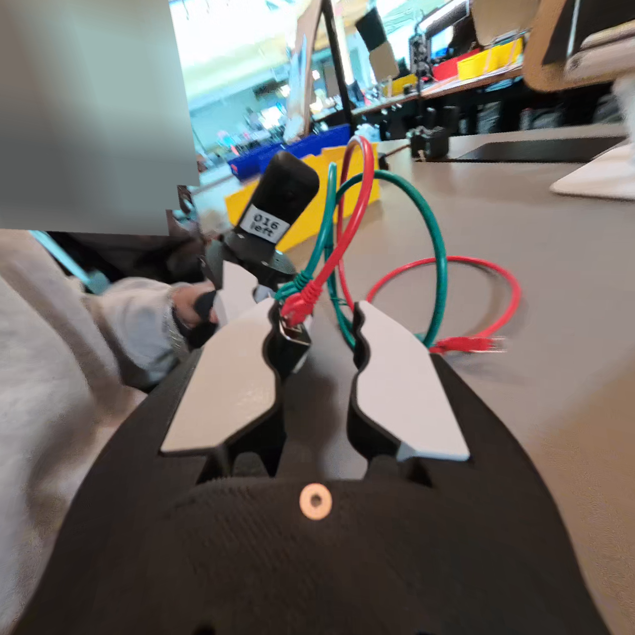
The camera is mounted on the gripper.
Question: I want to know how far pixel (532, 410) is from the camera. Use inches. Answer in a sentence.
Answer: The estimated depth of pixel (532, 410) from the camera is 6.9 in.

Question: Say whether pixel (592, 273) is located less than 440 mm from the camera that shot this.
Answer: Yep.

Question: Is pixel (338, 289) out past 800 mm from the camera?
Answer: Nope.

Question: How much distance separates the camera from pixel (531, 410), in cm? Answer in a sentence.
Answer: The range from the camera to pixel (531, 410) is 17.5 cm.

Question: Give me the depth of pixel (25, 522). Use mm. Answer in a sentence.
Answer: The z-distance from the camera to pixel (25, 522) is 144 mm.

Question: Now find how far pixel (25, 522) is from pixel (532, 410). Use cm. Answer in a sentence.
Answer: Going straight from pixel (532, 410) to pixel (25, 522) covers 30.4 cm.

